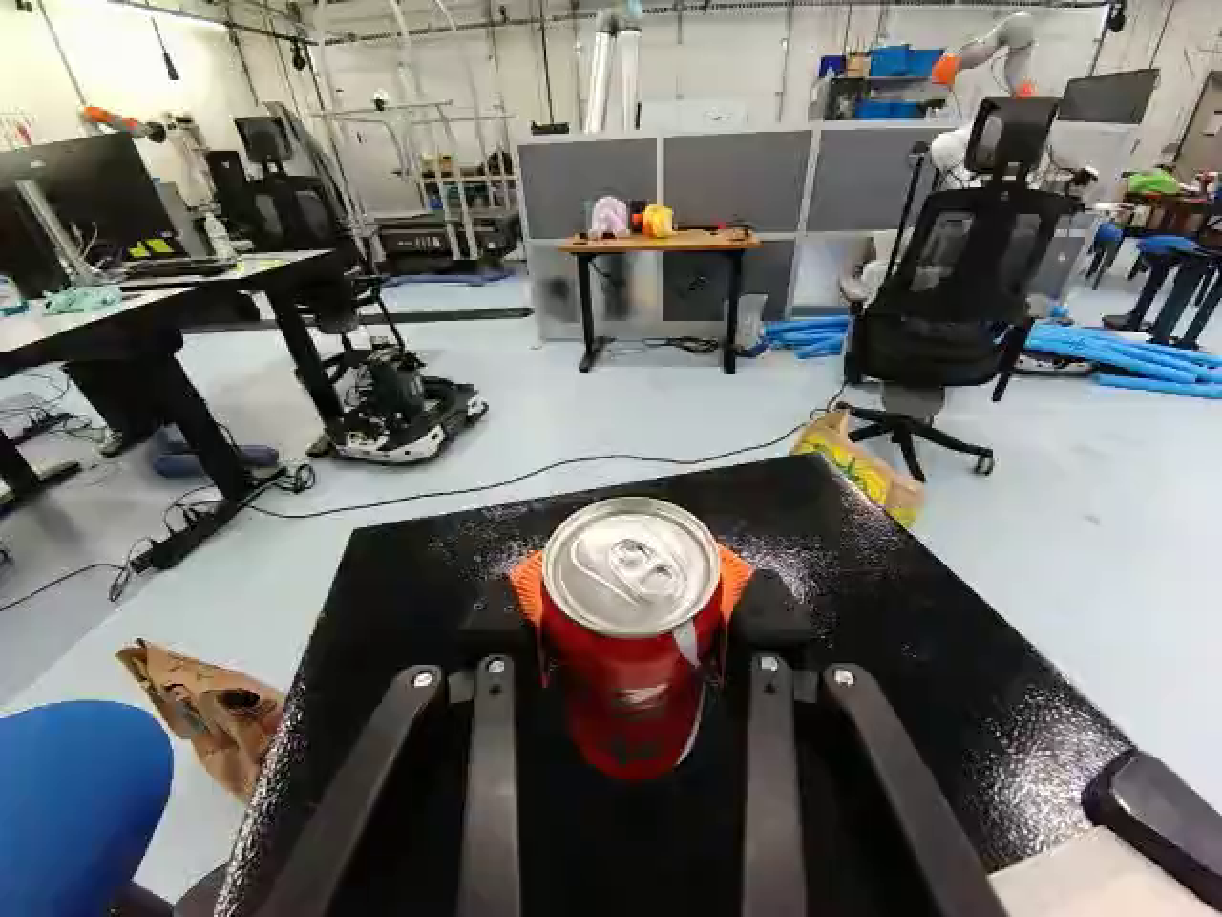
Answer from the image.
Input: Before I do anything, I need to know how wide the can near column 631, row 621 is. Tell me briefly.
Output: Width-wise, the can near column 631, row 621 comes in at 2.0in.
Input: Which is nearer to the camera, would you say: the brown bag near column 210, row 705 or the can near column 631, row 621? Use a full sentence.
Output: Of the can near column 631, row 621 and the brown bag near column 210, row 705, the one nearer the lens is the can.
